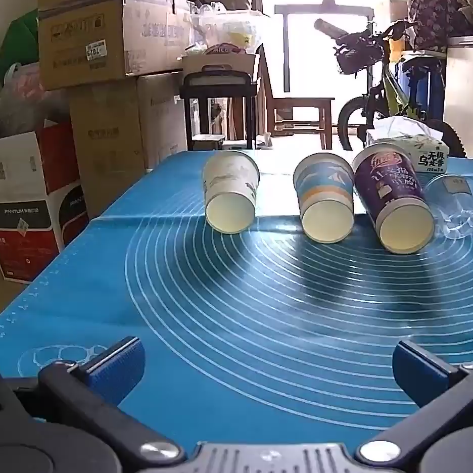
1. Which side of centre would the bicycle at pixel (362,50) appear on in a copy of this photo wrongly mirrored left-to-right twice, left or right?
right
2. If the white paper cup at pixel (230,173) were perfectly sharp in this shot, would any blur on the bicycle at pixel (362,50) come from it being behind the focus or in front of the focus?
behind the focus
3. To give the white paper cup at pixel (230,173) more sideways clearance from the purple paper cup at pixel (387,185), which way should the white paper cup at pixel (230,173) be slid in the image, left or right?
left
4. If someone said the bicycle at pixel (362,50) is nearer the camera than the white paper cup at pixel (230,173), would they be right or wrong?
wrong
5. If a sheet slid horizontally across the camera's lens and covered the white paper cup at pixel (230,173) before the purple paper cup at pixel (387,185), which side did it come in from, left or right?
left
